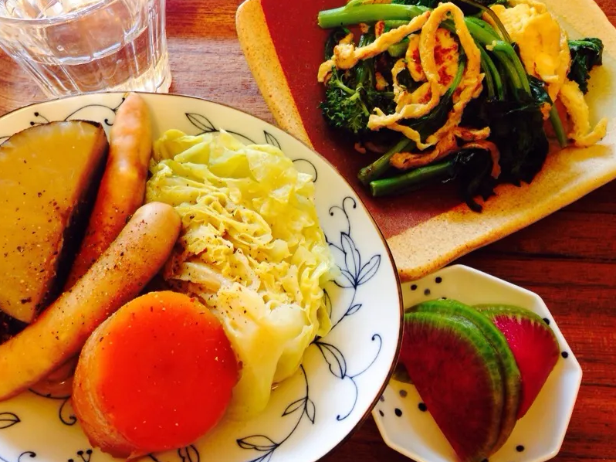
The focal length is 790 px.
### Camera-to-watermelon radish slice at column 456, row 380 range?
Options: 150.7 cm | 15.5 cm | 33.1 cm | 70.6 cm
33.1 cm

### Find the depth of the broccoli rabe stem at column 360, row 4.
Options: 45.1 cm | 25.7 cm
45.1 cm

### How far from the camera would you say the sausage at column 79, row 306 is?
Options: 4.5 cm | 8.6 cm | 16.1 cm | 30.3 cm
30.3 cm

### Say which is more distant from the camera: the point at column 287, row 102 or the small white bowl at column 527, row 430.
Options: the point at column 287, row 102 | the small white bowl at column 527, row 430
the point at column 287, row 102

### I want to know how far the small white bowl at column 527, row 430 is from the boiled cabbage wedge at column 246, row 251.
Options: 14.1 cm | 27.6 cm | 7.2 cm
14.1 cm

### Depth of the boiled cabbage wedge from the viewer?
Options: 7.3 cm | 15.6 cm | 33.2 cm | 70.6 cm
33.2 cm

